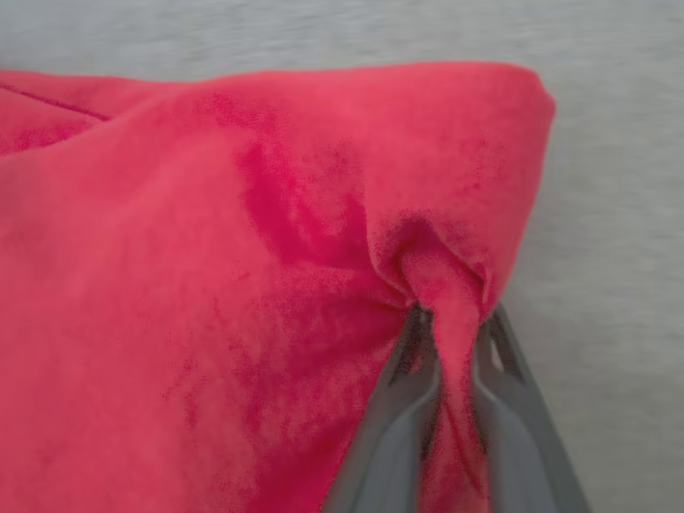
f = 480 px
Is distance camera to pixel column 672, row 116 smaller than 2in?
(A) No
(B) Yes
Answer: (A)
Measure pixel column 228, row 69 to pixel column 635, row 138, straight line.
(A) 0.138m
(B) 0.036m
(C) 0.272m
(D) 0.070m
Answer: (A)
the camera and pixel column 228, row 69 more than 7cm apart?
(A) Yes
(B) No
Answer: (A)
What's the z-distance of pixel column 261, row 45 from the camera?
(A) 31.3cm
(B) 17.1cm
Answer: (B)
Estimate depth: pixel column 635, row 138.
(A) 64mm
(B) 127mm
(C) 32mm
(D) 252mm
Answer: (B)
